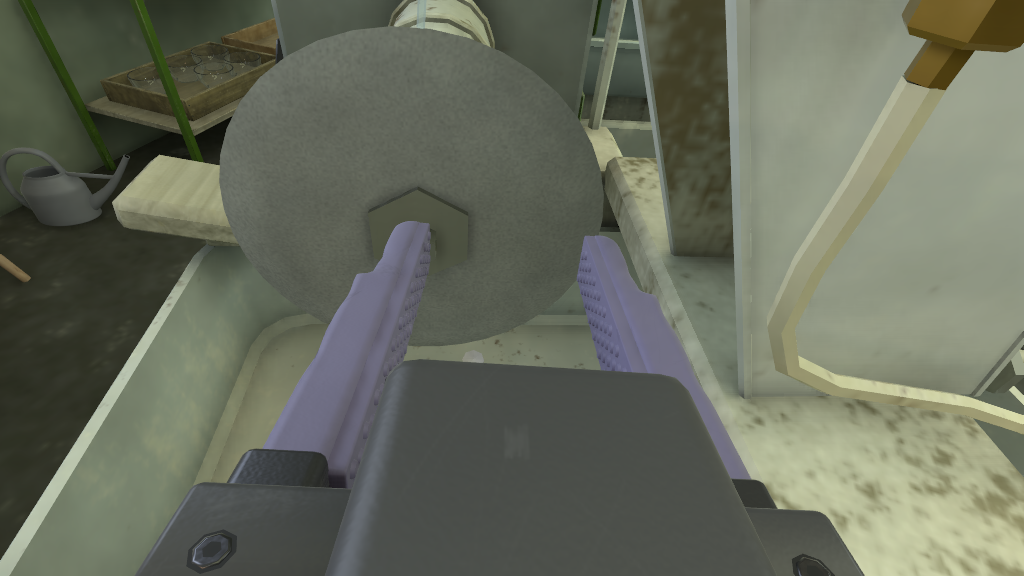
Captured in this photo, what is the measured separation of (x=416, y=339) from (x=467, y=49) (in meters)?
0.219

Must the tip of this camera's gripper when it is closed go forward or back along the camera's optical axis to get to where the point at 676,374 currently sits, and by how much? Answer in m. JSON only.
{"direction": "back", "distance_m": 0.065}

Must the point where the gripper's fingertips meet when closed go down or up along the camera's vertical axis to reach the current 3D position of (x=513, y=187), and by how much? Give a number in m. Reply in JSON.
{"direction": "up", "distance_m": 0.048}

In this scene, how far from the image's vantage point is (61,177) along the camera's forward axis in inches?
74.58

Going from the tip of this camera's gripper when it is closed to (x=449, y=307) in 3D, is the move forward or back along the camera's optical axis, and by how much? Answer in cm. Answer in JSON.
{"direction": "forward", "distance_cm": 19.7}

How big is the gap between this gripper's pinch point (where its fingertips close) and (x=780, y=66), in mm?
129

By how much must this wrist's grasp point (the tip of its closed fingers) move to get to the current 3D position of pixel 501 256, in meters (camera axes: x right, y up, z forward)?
(-0.005, 0.009, 0.168)

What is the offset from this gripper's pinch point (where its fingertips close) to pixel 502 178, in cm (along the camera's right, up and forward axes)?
(-0.4, 5.3, 12.7)

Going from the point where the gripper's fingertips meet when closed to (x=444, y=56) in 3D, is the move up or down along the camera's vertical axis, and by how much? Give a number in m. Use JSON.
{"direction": "up", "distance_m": 0.104}

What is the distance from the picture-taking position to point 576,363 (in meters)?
0.649

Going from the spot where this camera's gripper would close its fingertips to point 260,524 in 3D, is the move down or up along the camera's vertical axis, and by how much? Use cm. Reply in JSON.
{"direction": "down", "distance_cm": 3.9}

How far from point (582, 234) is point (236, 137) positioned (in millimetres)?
213

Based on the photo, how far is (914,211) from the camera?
0.241 m

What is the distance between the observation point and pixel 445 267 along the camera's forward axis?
0.334m

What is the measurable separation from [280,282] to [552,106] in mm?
218

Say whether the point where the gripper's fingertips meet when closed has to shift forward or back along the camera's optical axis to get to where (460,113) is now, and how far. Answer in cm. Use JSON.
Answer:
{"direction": "forward", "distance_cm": 9.8}

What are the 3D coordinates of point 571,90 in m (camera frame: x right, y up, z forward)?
(0.081, 0.268, 0.673)

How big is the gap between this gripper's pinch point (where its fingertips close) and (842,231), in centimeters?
11.9

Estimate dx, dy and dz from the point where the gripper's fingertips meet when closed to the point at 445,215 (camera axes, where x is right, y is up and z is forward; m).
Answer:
(-0.039, 0.032, 0.137)

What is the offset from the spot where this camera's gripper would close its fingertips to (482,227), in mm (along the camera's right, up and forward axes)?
(-17, 26, 150)
